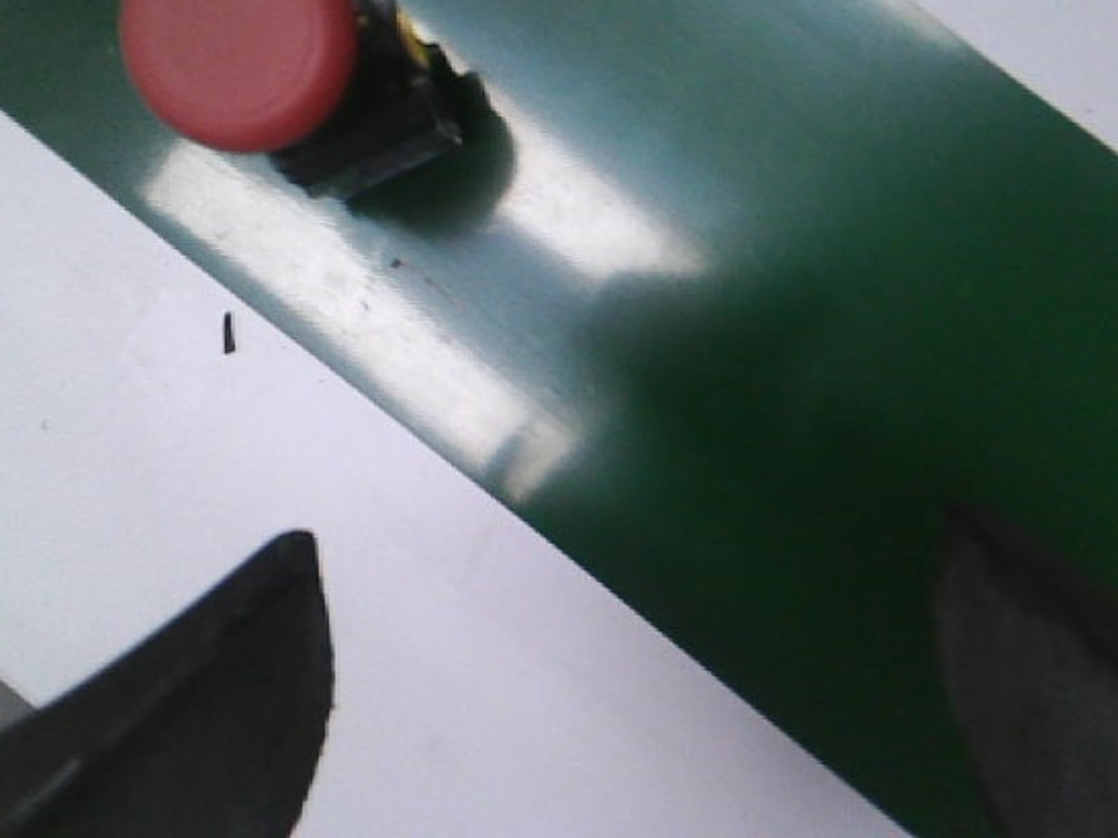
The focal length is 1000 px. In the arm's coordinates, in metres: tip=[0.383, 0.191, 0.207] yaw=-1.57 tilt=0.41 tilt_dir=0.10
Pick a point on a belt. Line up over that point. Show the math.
Belt: pixel (834, 368)
Where the gripper would land: (666, 487)
Error right in the picture ≈ 0.039 m
Error up in the picture ≈ 0.027 m
Picture right, in the arm's axes = (cos(yaw), sin(yaw)) = (cos(-1.57), sin(-1.57)) = (0.001, -1.000)
Picture up, in the arm's axes = (-sin(yaw), cos(yaw)) = (1.000, 0.001)
Move = error right · picture right + error up · picture up = 0.039 · (0.001, -1.000) + 0.027 · (1.000, 0.001) = (0.027, -0.039) m
Target = tip + move = (0.383, 0.191) + (0.027, -0.039) = (0.410, 0.152) m
Distance to move = √(0.027² + (-0.039)²) = 0.047 m
Lined up before moving (within 0.02 m)? 0.047 ≥ 0.02, so no
